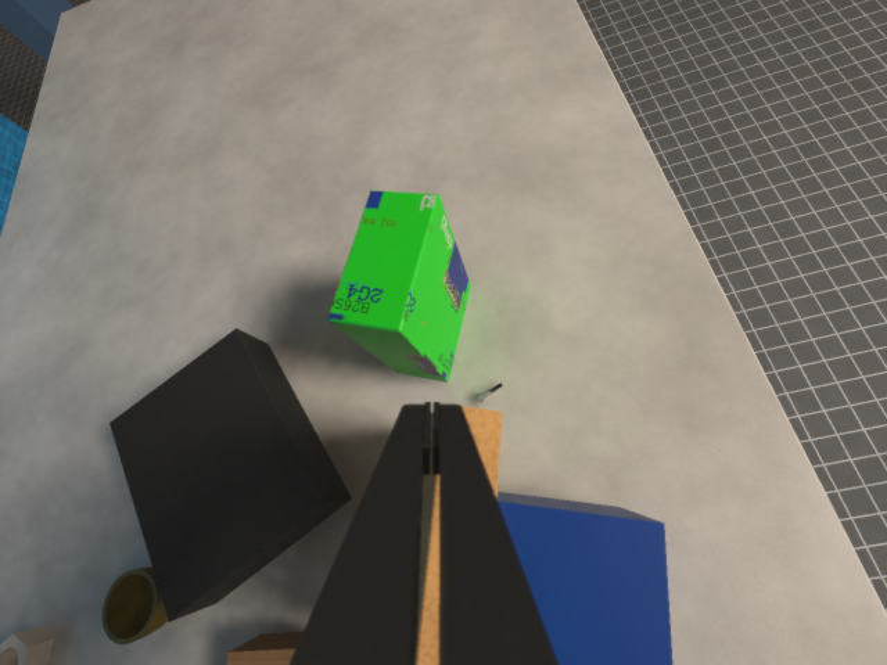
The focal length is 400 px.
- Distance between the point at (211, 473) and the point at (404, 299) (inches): 6.1 inches
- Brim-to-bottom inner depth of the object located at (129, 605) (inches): 0.6 inches
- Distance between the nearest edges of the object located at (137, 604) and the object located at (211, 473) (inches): 0.6 inches
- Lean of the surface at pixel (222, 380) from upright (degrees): 90 degrees
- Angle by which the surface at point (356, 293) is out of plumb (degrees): 90 degrees
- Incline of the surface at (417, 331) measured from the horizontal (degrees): 90 degrees
